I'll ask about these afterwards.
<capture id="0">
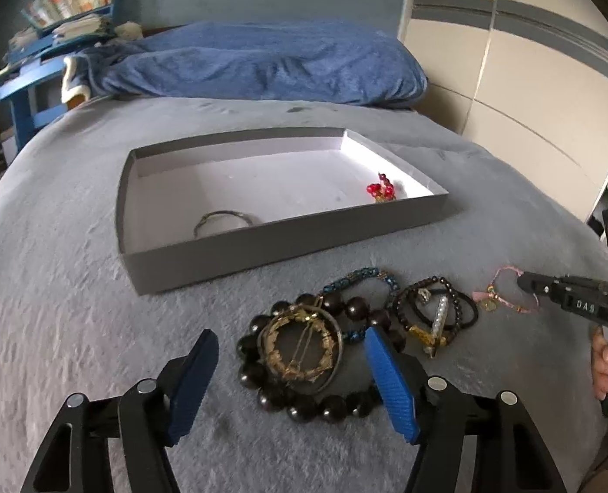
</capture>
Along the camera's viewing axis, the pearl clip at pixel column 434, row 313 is 16.8cm out.
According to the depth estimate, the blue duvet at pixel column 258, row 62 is 75.8cm from the camera.
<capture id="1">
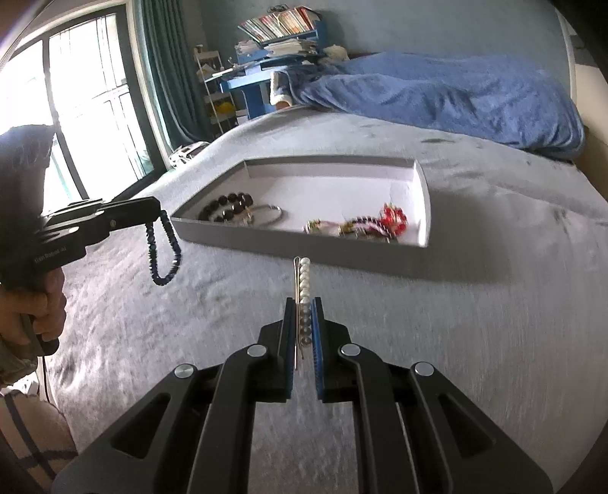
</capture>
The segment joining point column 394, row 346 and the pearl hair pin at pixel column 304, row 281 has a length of 8.0cm.
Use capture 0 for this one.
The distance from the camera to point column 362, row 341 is 14.5cm.
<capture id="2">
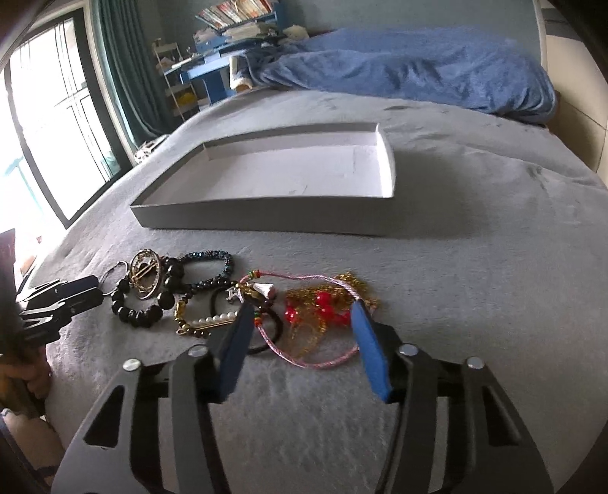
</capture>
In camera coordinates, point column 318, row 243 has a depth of 18.8cm.
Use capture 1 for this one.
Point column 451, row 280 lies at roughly 17.3cm from the camera.
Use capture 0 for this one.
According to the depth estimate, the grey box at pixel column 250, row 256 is 16.6cm from the camera.
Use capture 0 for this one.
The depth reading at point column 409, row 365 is 7.8cm.
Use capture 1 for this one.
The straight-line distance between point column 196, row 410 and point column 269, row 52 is 155.5cm.
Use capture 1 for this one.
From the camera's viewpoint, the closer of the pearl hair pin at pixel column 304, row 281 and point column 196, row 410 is point column 196, row 410.
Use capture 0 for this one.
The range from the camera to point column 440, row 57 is 125.2cm.
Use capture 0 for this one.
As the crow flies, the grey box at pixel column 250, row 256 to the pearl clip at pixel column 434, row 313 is 13.3cm.
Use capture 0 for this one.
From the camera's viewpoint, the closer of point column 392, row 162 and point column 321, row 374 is point column 321, row 374.
